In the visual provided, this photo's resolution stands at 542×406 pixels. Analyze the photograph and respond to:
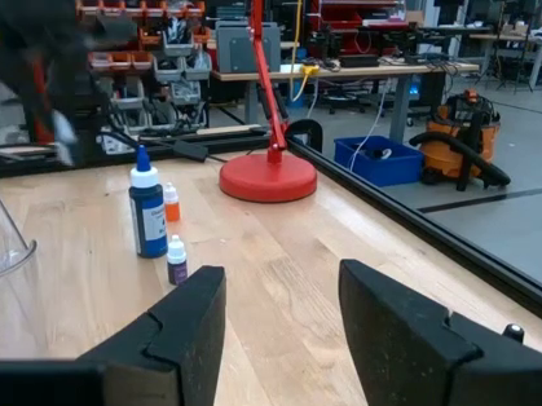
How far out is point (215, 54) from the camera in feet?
7.626

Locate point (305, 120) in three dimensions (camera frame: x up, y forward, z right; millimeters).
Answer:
(167, 858, 70)

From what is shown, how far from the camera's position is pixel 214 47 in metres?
2.340

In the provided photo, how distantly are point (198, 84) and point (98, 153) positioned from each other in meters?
1.669

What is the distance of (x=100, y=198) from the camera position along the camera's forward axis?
1.932ft

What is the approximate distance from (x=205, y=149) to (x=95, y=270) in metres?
0.363

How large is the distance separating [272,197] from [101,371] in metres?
0.552

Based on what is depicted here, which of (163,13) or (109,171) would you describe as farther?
(163,13)

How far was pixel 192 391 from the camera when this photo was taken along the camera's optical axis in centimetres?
6.5

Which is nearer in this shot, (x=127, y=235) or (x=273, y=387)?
(x=273, y=387)

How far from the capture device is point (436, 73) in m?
2.863

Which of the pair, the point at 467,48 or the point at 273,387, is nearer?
the point at 273,387

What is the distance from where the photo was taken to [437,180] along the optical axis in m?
2.889

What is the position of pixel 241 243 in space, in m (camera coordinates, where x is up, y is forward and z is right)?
(-0.048, 0.488, -0.036)

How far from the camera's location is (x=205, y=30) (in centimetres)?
222.2

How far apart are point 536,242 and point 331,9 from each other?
7.809 feet

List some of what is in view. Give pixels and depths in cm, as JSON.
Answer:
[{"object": "blue bottle", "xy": [149, 207], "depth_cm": 42.6}]

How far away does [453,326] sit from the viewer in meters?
0.071
